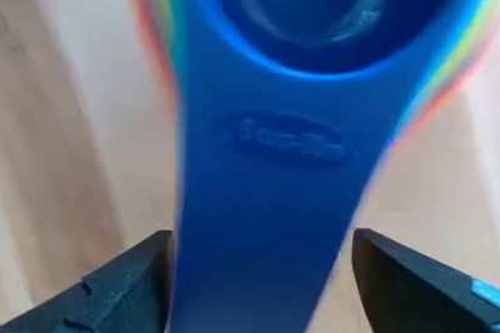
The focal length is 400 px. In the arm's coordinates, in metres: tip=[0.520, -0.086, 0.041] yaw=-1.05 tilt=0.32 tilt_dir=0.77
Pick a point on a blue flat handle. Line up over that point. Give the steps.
Blue flat handle: pixel (259, 202)
Spot straight below the gripper: (267, 246)
Offset right in the image ≈ -0.002 m
Offset up in the image ≈ 0.015 m
Image right, in the arm's axes = (cos(yaw), sin(yaw)) = (cos(-1.05), sin(-1.05)) = (0.498, -0.867)
Image up, in the arm's axes = (-sin(yaw), cos(yaw)) = (0.867, 0.498)
Move = offset right · image right + offset up · image up = -0.002 · (0.498, -0.867) + 0.015 · (0.867, 0.498) = (0.012, 0.009) m
Target = tip + move = (0.520, -0.086) + (0.012, 0.009) = (0.532, -0.077) m
Length of the move = √(0.012² + 0.009²) = 0.015 m
Already lined up (within 0.02 m)? 0.015 < 0.02, so yes
